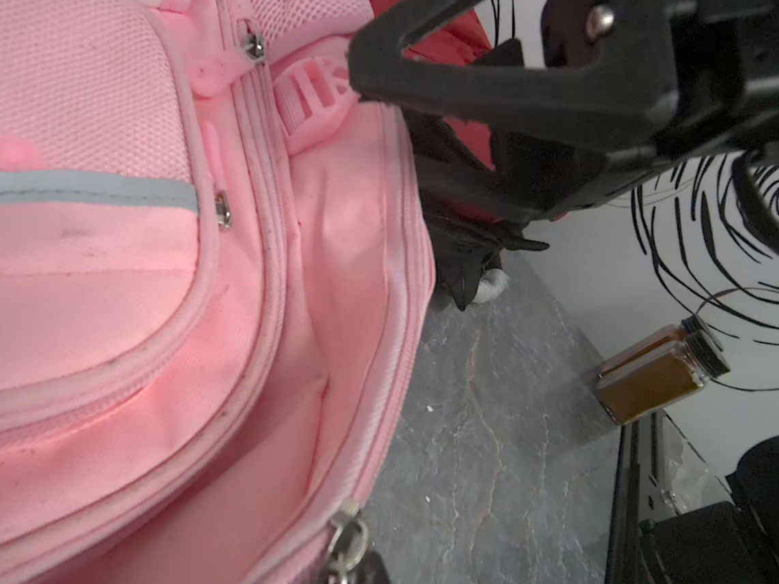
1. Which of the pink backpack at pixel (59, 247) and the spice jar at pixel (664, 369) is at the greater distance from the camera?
The spice jar
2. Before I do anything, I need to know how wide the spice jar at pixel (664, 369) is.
64 mm
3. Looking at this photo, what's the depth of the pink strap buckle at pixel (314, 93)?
171 mm
